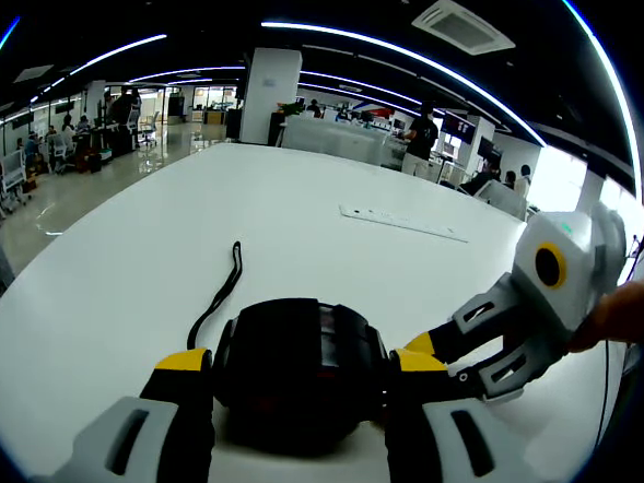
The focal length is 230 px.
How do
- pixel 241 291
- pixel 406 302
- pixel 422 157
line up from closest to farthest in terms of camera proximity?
pixel 241 291
pixel 406 302
pixel 422 157

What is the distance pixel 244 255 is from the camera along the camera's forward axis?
0.252 m

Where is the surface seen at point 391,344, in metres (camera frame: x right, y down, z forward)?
(0.063, 0.091, 0.184)

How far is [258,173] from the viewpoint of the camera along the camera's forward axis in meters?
0.530

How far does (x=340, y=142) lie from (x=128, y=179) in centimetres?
271.9

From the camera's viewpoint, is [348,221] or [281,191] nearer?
[348,221]

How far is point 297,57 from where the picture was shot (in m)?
3.955

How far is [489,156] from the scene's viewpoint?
3.091 meters

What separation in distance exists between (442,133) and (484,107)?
2988 mm

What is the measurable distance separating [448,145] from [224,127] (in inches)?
193.98

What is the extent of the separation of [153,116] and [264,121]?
9.238 feet

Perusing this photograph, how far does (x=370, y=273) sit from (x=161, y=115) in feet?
21.083

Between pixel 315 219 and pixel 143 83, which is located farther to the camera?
pixel 143 83

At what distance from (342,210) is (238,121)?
17.282 feet

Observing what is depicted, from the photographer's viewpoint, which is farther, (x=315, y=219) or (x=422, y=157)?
(x=422, y=157)

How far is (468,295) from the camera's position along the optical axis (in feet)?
0.885

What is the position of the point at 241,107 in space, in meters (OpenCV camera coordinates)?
(-1.865, -3.190, 4.567)

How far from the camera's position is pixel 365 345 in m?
0.089

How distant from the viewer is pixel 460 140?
2986mm

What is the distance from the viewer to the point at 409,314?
22.2 cm

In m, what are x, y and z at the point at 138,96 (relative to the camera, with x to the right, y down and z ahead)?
(-4.015, -3.299, 3.118)

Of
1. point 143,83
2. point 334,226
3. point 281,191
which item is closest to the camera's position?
point 334,226

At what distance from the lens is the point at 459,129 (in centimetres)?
286.9
